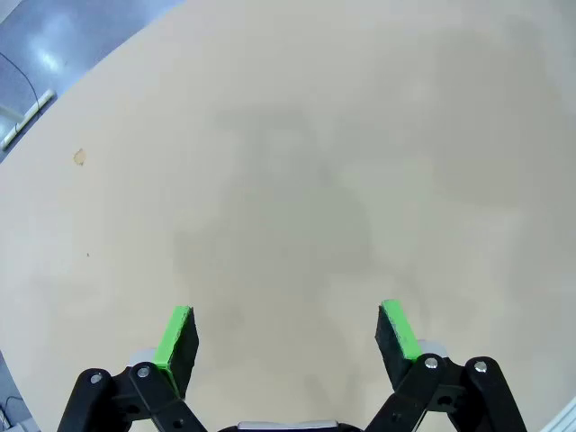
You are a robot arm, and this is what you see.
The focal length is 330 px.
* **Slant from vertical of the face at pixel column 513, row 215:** 90°
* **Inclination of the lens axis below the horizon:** 80°
